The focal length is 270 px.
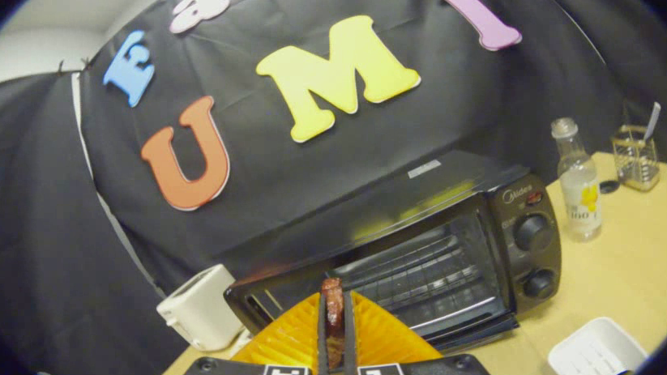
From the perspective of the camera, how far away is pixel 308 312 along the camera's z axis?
11.4 centimetres

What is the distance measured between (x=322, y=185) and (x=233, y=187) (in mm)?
240

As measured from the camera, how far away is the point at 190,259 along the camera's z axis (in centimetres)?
68.6

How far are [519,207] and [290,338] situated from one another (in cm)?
20.0

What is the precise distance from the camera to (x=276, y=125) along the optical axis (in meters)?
0.635

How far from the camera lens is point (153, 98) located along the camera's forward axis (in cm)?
65.2

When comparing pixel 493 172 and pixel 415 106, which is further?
pixel 415 106

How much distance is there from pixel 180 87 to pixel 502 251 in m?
0.874

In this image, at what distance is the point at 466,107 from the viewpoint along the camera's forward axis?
22.27 inches

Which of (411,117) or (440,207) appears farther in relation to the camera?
(411,117)

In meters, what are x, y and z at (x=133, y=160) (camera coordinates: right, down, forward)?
(-0.659, -0.105, 0.670)

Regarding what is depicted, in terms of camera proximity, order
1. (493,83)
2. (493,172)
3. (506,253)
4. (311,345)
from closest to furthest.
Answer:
1. (311,345)
2. (506,253)
3. (493,172)
4. (493,83)

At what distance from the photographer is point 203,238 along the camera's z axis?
67.2cm

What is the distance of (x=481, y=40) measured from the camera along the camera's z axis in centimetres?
52.6

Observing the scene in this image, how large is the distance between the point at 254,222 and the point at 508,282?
1.922 ft

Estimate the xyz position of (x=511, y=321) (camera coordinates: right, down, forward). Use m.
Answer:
(0.194, 0.162, 0.197)

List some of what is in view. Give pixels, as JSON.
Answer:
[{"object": "wire rack", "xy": [417, 279]}]

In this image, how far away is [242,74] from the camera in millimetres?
630
